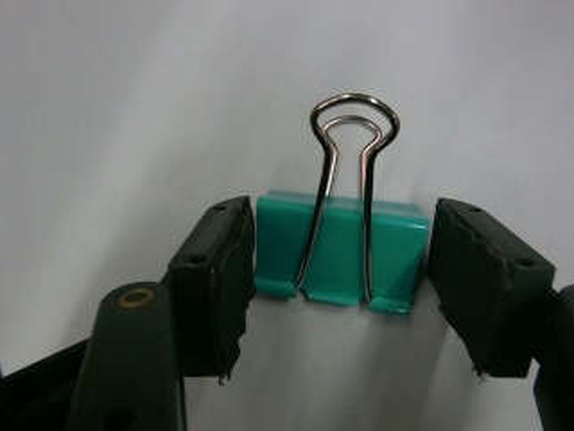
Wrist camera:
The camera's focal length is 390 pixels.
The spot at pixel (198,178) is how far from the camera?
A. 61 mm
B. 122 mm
B.
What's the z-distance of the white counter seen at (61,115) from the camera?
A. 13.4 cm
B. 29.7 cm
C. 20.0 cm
A.
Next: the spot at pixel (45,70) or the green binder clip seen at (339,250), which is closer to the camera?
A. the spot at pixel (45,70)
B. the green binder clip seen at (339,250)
B.
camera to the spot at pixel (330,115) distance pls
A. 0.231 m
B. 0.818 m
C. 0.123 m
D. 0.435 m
C.
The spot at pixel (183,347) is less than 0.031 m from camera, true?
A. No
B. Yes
A.
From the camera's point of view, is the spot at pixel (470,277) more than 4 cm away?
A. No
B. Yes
B.
